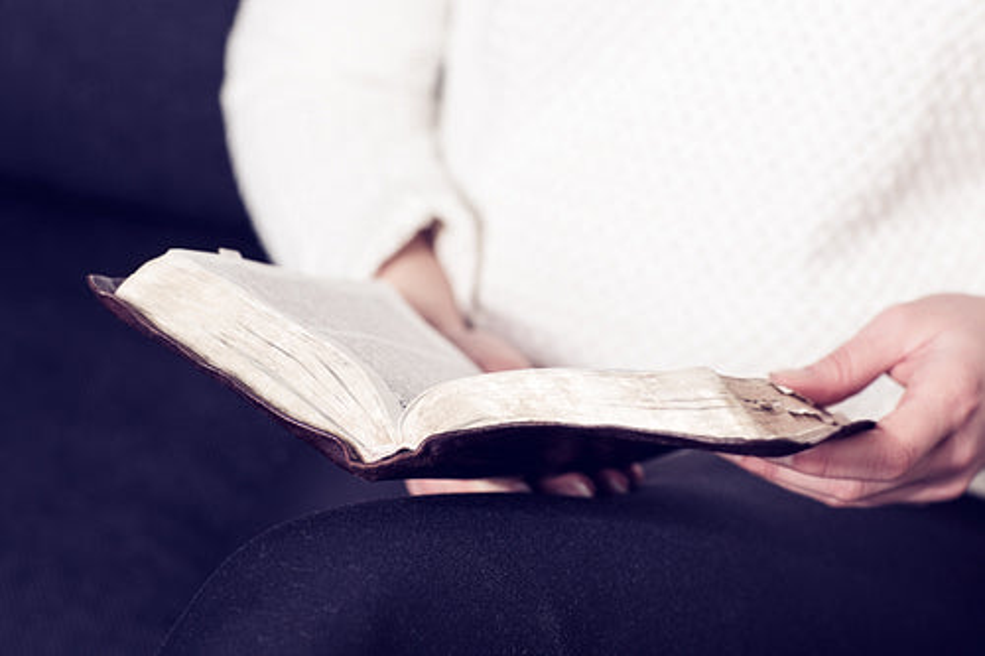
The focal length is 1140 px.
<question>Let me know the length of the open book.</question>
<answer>Around 0.275 meters long.</answer>
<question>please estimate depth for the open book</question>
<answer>0.393 meters.</answer>
